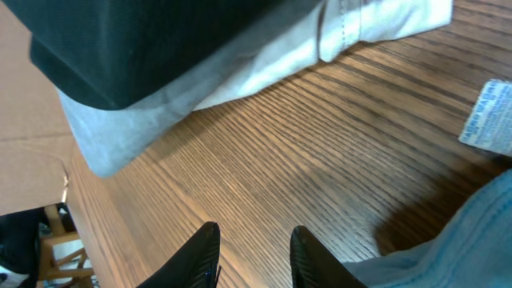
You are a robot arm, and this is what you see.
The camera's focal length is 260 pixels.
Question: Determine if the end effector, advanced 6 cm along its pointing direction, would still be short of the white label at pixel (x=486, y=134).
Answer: No

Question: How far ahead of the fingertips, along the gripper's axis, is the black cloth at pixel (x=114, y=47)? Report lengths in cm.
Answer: 3.6

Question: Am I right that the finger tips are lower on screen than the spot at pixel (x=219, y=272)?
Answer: No

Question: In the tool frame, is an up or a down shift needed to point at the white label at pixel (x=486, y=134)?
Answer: up

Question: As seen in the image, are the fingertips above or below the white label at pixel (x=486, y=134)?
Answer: Below

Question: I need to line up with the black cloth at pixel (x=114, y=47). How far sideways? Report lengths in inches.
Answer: left 2.1

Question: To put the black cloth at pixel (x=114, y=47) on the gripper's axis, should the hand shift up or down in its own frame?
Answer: up

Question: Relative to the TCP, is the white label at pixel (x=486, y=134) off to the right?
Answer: Yes

